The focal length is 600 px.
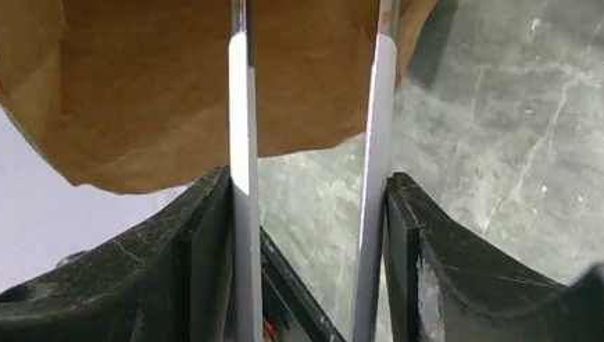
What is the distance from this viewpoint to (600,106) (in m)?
0.158

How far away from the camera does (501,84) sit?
18.9cm

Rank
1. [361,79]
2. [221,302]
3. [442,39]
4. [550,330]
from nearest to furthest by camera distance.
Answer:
[550,330] < [221,302] < [442,39] < [361,79]

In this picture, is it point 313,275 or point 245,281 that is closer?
point 245,281

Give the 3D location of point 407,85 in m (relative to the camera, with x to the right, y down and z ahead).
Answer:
(0.042, -0.034, 0.235)

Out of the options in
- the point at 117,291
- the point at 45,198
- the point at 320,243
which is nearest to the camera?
the point at 117,291

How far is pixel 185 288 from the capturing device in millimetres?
94

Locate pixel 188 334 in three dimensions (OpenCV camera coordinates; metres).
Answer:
(-0.017, 0.024, 0.095)

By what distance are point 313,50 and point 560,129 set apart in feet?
0.375

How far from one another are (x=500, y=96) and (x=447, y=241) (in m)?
0.110

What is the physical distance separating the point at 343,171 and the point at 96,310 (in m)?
0.240

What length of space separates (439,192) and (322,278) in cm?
13.6

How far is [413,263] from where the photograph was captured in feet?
0.285

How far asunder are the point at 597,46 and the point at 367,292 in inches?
3.55

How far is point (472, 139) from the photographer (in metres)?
0.208

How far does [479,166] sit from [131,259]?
146mm

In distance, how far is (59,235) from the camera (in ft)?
2.217

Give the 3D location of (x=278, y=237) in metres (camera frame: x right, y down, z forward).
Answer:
(-0.015, 0.042, 0.404)

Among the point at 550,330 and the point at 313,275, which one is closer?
the point at 550,330

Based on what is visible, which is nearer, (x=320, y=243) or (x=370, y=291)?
(x=370, y=291)

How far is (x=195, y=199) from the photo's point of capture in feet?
0.406

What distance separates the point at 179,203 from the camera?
12.3 centimetres

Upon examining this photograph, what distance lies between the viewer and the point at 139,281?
0.264 feet
